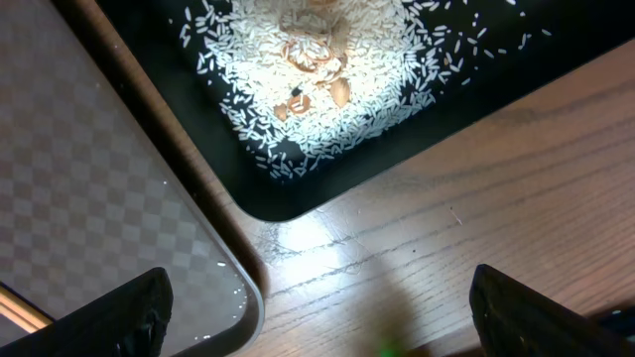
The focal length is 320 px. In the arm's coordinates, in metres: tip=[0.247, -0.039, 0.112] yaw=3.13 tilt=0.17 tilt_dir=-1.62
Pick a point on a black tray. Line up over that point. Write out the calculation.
Black tray: at (589, 28)
Going straight down, the gripper lands at: (314, 196)
Gap right in the image ≈ 0.155 m
Gap up in the image ≈ 0.094 m
Image right, in the arm's axes = (cos(yaw), sin(yaw)) = (cos(3.13), sin(3.13)) = (-1.000, 0.012)
Image up, in the arm's axes = (-sin(yaw), cos(yaw)) = (-0.012, -1.000)
Move = gap right · image right + gap up · image up = 0.155 · (-1.000, 0.012) + 0.094 · (-0.012, -1.000) = (-0.156, -0.092) m
Goal = tip + move = (0.247, -0.039) + (-0.156, -0.092) = (0.091, -0.131) m
Length of the move = √((-0.156)² + (-0.092)²) = 0.181 m
Lined up to begin with (within 0.02 m)? 0.181 ≥ 0.02, so no
